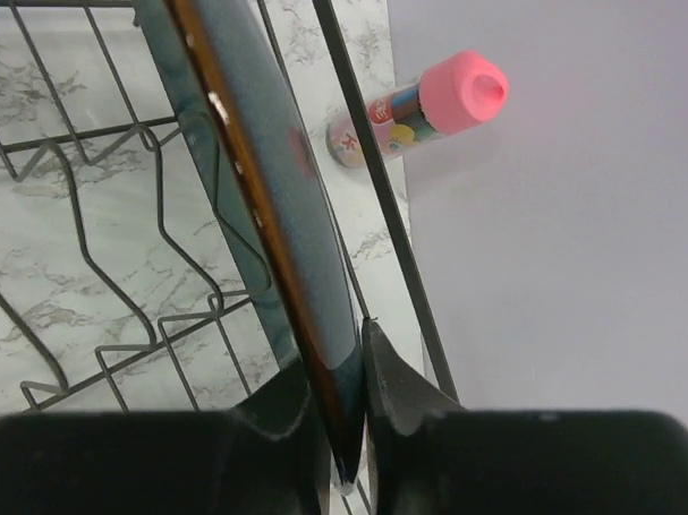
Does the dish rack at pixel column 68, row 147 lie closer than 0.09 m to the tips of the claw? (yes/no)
no
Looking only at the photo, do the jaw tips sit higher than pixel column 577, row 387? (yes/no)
yes
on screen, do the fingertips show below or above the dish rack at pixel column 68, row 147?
below
